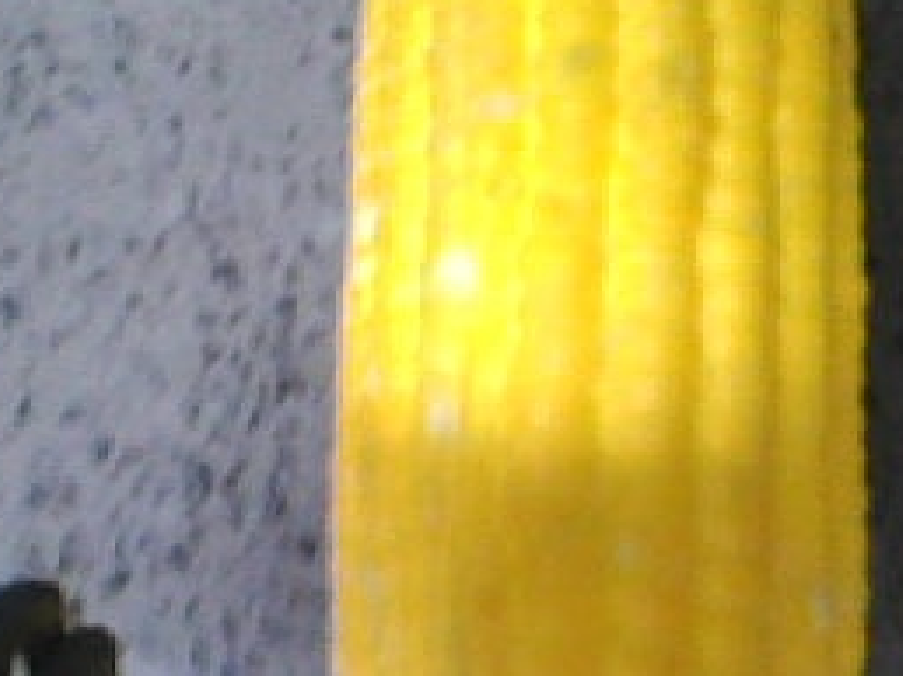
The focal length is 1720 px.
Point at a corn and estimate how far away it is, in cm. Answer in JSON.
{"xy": [600, 562], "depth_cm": 14.7}
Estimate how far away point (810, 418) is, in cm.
15.4
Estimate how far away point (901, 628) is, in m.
0.191
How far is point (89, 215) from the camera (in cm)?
19.8
